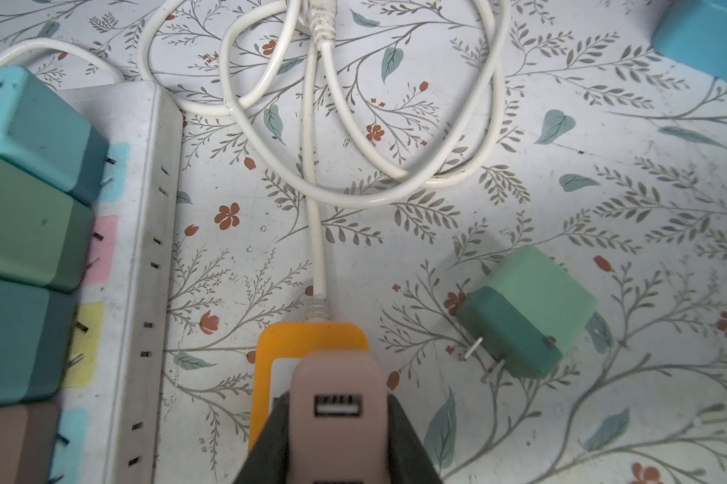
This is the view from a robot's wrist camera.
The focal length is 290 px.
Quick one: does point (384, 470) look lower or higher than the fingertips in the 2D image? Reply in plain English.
In the 2D image, point (384, 470) appears lower than the fingertips.

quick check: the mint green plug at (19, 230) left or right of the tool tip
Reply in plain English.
With the gripper as reference, the mint green plug at (19, 230) sits to the left.

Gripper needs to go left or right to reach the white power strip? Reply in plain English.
With respect to the fingers, the white power strip is located on the left.

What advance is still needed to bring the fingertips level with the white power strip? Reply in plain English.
The forward offset of the white power strip from the gripper's fingertips along the gripper's axis is 2.2 cm.

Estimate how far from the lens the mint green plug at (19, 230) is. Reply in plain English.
The distance between the camera and the mint green plug at (19, 230) comes out to 11.2 cm.

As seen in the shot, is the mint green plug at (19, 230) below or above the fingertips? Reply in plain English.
The mint green plug at (19, 230) appears above the fingertips in the shot.

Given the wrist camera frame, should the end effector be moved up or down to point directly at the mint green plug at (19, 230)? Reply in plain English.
For pointing at the mint green plug at (19, 230), the required shift in the wrist image is up.

